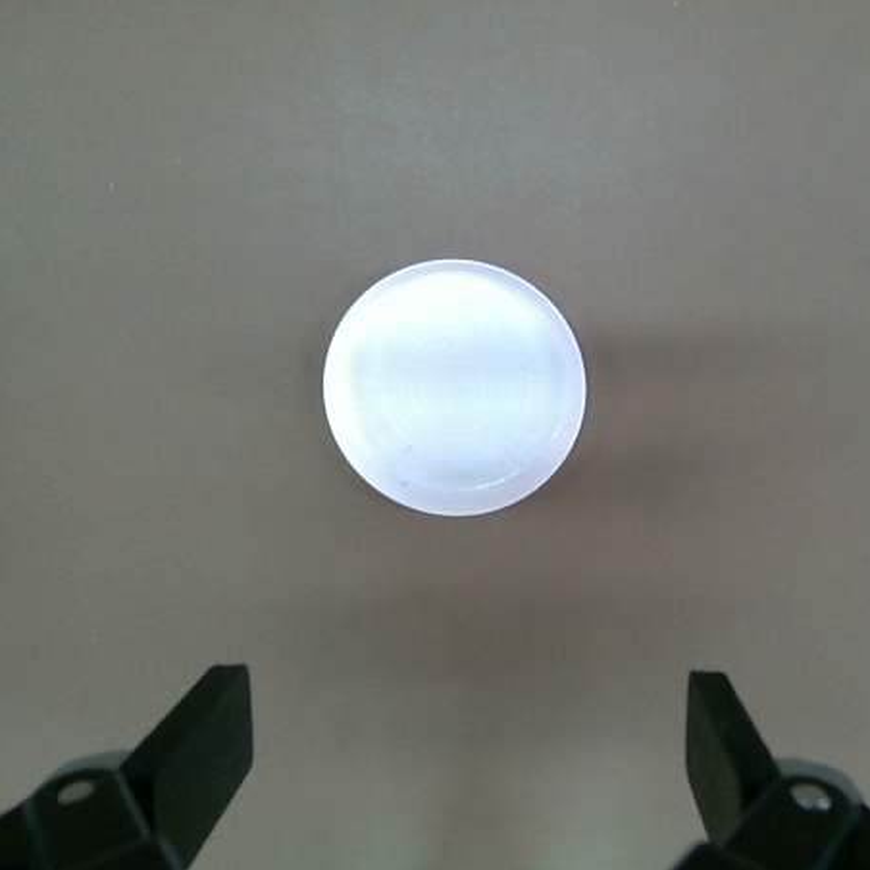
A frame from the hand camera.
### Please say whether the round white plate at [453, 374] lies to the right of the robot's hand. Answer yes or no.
No.

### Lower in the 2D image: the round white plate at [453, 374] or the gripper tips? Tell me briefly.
In the 2D image, the gripper tips appear lower than the round white plate at [453, 374].

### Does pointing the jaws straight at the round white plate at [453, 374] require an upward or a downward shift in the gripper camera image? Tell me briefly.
Up, in the image.

